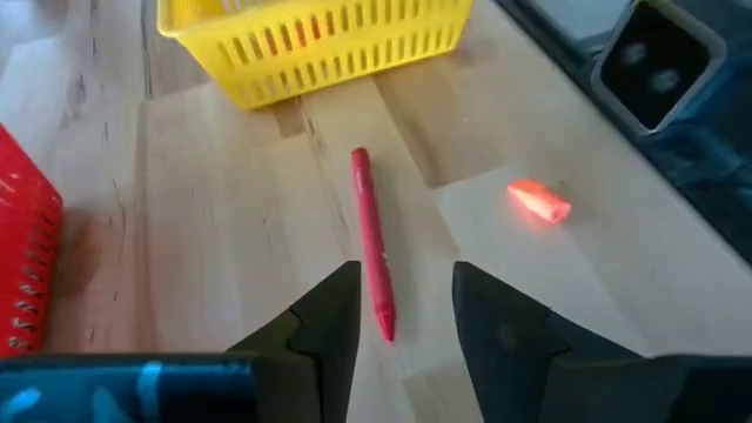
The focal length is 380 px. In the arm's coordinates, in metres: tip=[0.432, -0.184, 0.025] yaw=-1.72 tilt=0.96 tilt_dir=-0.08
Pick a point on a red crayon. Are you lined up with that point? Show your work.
Red crayon: at (373, 240)
Spot straight below the gripper: (416, 321)
Gap right in the picture ~ -0.016 m
Gap up in the picture ~ 0.031 m
Picture right, in the arm's axes = (cos(yaw), sin(yaw)) = (cos(-1.72), sin(-1.72)) = (-0.149, -0.989)
Picture up, in the arm's axes = (-sin(yaw), cos(yaw)) = (0.989, -0.149)
Move = gap right * picture right + gap up * picture up = -0.016 * (-0.149, -0.989) + 0.031 * (0.989, -0.149) = (0.033, 0.011) m
Target = tip + move = (0.432, -0.184) + (0.033, 0.011) = (0.465, -0.173) m
Distance to move = sqrt(0.033**2 + 0.011**2) = 0.035 m
Lined up (within 0.02 m)? 0.035 >= 0.02, so no
